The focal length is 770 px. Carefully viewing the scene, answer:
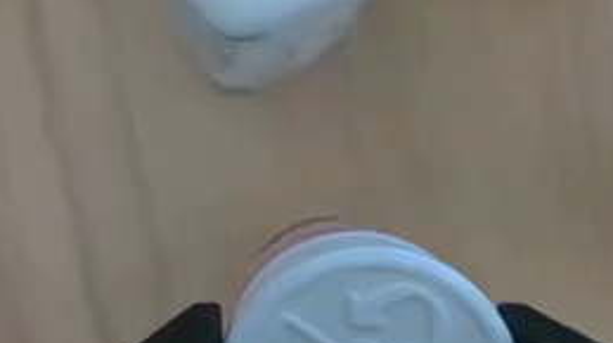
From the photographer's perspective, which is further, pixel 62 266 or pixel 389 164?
pixel 62 266

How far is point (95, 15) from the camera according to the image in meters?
0.232

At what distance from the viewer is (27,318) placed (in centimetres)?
22.3

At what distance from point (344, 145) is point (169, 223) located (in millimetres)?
47

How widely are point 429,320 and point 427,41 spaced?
0.116 metres

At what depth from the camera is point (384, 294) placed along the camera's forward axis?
3.63 inches

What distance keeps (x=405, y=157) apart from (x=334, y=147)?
1.8 centimetres

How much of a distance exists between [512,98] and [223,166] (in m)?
0.075

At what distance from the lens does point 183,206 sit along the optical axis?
0.617 ft

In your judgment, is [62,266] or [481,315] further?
[62,266]

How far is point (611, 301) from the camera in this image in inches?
7.65

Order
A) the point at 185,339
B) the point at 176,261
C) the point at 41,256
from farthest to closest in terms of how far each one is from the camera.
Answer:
1. the point at 41,256
2. the point at 176,261
3. the point at 185,339

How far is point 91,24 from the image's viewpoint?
0.232 meters

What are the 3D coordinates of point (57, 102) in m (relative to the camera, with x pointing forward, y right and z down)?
(0.229, -0.074, -0.020)

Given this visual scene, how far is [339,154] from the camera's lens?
0.191 metres

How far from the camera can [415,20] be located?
19.5 centimetres

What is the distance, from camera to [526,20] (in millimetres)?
198

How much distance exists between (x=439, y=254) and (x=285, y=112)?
0.052 metres

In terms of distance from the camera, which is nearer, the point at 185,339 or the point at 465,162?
the point at 185,339

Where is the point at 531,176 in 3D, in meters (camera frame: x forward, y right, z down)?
(0.195, 0.057, 0.001)

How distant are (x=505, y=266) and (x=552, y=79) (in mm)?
49

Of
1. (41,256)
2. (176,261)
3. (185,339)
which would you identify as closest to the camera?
(185,339)

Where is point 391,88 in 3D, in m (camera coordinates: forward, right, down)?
(0.193, 0.021, -0.021)
